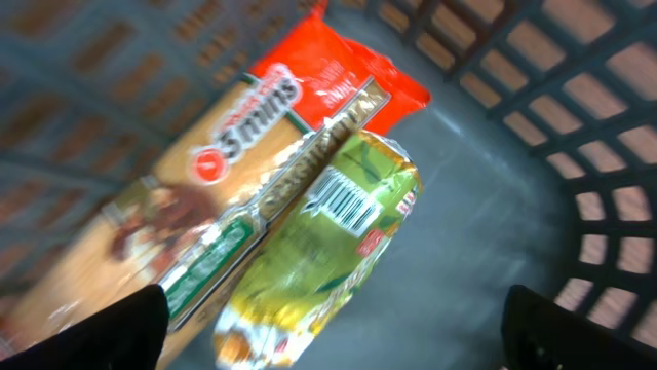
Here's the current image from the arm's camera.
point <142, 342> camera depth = 3 inches.
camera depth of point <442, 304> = 8 inches.
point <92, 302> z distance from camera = 7 inches.
